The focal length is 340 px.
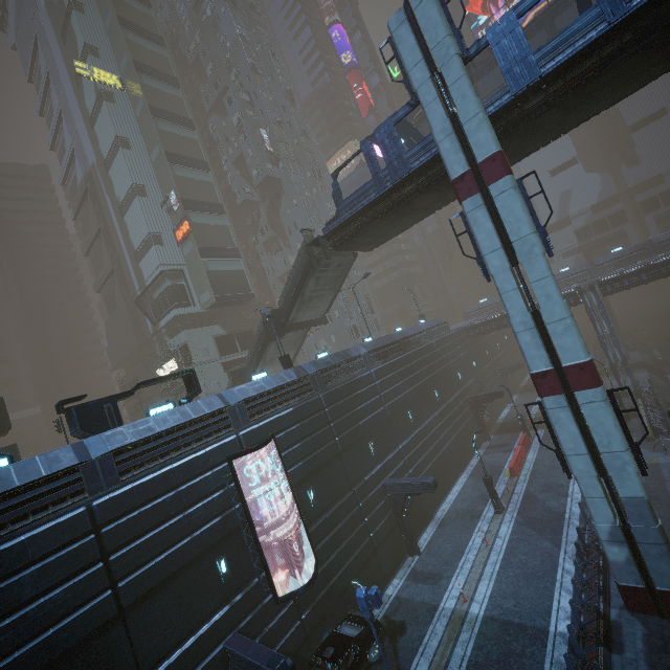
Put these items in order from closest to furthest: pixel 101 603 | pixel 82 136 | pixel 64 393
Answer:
pixel 101 603
pixel 82 136
pixel 64 393

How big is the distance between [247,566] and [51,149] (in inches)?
2650

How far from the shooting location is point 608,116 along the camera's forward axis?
253 ft

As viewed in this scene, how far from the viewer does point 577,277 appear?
150 feet

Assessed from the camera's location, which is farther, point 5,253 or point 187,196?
point 5,253

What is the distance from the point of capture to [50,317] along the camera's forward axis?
74312mm

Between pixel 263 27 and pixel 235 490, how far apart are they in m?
74.5

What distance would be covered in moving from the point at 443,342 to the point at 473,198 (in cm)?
2347

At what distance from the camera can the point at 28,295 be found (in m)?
72.8

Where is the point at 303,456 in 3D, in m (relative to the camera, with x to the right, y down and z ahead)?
(-1.73, 6.63, 18.20)

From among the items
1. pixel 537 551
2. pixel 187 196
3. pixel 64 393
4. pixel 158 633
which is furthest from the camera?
pixel 64 393

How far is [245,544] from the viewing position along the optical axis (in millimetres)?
14773

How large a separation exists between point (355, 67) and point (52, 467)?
312ft

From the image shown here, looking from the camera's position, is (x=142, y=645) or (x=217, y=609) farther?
(x=217, y=609)

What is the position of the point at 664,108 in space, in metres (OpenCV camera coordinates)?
(54.70, -37.65, 55.66)

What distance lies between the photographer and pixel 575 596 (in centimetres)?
1499

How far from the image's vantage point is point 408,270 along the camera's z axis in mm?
73438

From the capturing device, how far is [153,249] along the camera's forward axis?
121 feet

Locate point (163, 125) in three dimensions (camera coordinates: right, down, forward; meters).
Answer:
(-20.34, -24.95, 39.81)

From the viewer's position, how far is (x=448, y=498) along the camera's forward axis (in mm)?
26969

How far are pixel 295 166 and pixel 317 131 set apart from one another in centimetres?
3366

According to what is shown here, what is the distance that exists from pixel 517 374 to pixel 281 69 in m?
64.9

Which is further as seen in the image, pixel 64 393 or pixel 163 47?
pixel 64 393
